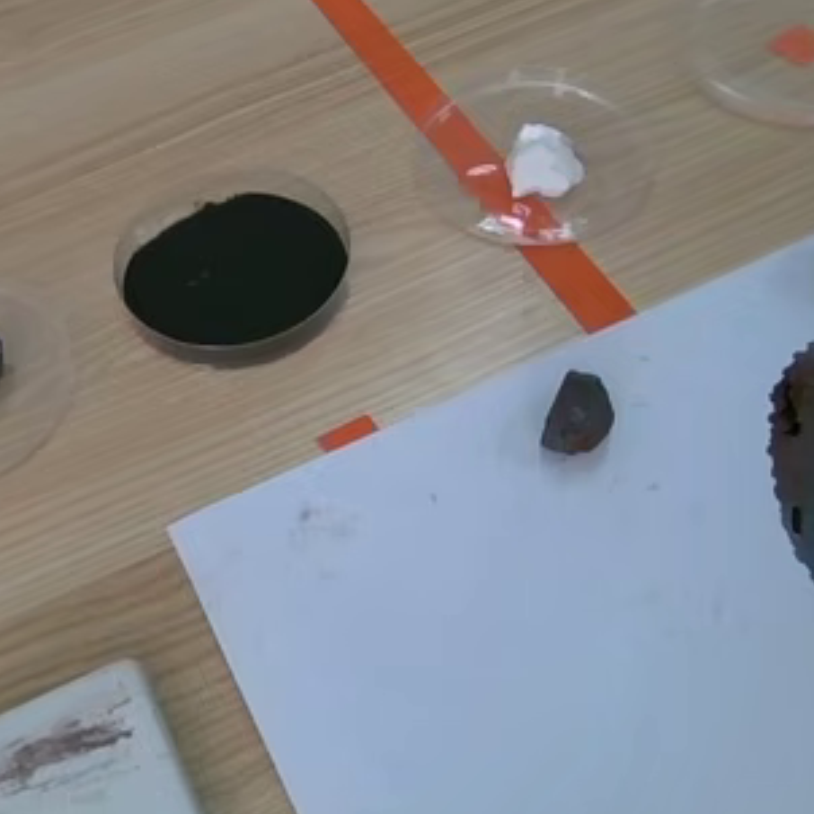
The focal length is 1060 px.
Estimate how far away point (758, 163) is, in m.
0.406
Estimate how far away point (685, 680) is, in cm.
29.7
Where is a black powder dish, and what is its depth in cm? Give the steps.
Location: (238, 281)
Edges: (125, 300), (347, 244)
Span in the image = sqrt((347 - 125)**2 + (300 - 244)**2) = 229 px
True span ~ 8.6 cm
Depth = focal length * true span / span in the image = 1060 * 8.6 / 229 = 39.8 cm
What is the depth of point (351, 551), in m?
0.332
